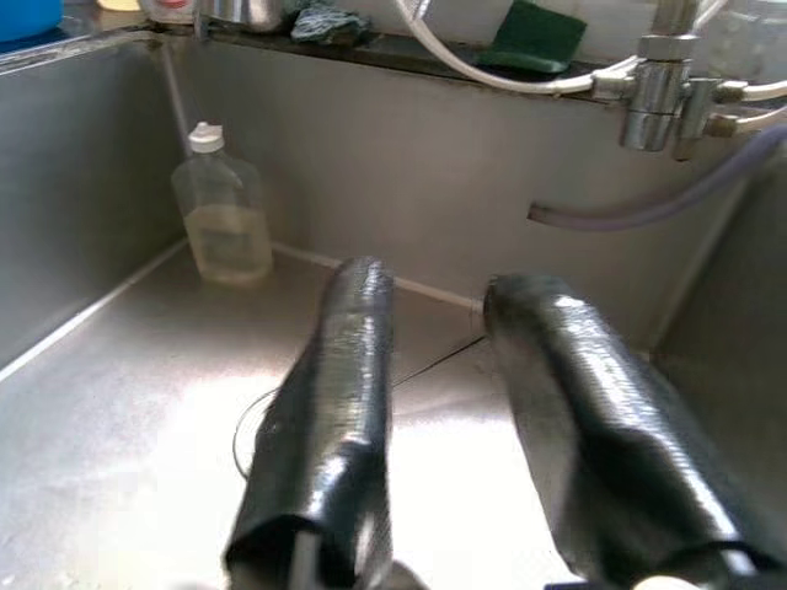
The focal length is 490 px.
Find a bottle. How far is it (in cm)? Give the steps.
Position in the image: (217, 187)
Opposite edges: (199, 123), (245, 283)
Size in pixels = sqrt((245 - 199)^2 + (283 - 123)^2) = 166 px
True size ≈ 16.6 cm
Distance = focal length * true size / size in pixels = 490 * 16.6 / 166 = 49.0 cm
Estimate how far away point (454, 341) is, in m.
0.476
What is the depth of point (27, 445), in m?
0.377
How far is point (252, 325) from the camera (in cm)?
48.9
